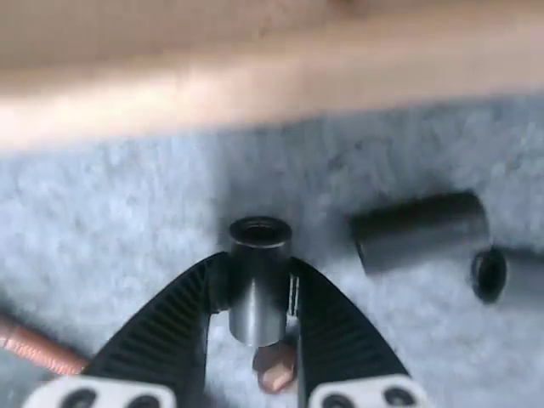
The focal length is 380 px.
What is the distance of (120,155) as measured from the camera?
111mm

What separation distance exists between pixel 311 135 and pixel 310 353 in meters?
0.057

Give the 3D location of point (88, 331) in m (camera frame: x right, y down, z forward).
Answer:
(-0.069, 0.046, 0.140)

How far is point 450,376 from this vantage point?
0.486ft

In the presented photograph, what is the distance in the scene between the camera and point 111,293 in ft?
0.433

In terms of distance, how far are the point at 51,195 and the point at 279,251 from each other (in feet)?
0.235

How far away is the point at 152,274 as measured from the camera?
0.128 meters

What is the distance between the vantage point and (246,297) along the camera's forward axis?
10.6cm

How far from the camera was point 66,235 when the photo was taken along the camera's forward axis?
0.400ft

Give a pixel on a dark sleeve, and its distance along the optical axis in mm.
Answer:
(258, 309), 106 mm

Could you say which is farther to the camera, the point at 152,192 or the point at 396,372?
the point at 152,192

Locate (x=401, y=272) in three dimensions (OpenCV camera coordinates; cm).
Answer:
(4.0, 2.3, 12.7)

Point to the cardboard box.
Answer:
[255, 76]

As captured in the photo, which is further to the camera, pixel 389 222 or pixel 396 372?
pixel 389 222

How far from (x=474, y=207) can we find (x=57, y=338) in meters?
0.147

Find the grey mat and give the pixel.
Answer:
[110, 221]

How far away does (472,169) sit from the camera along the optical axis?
11.1 cm

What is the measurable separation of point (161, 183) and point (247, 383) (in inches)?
3.48

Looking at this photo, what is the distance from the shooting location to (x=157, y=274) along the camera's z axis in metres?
0.128

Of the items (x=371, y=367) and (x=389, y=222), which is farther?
(x=389, y=222)
